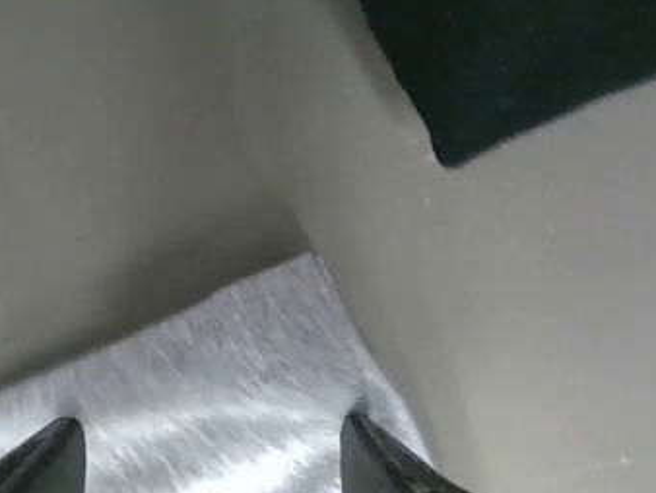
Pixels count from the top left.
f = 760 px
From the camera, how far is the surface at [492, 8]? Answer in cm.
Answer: Around 8.9 centimetres.
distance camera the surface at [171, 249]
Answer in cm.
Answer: Estimated at 13.8 centimetres.
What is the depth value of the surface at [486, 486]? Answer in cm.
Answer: That's 17.5 centimetres.
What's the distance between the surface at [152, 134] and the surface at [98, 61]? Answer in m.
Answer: My estimate is 0.015 metres.
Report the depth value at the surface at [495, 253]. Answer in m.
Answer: It's 0.147 metres away.
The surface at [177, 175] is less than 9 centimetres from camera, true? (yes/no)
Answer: No.
